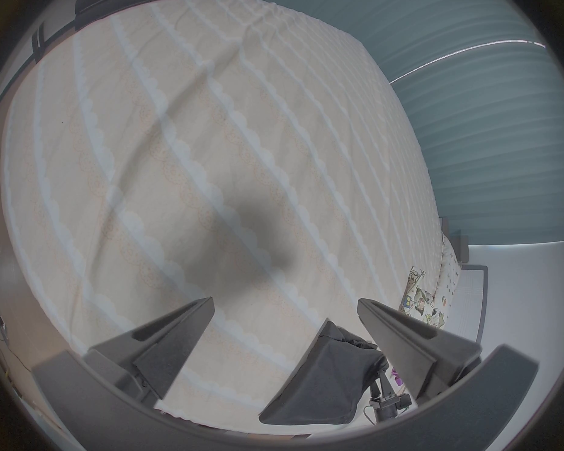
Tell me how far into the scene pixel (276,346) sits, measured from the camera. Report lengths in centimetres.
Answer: 17.2
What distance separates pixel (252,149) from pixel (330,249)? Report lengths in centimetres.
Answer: 17.1
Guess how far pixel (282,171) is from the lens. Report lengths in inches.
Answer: 7.4
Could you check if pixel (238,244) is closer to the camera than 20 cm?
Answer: Yes.
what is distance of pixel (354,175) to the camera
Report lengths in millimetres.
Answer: 266
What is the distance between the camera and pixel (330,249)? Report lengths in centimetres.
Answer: 22.4
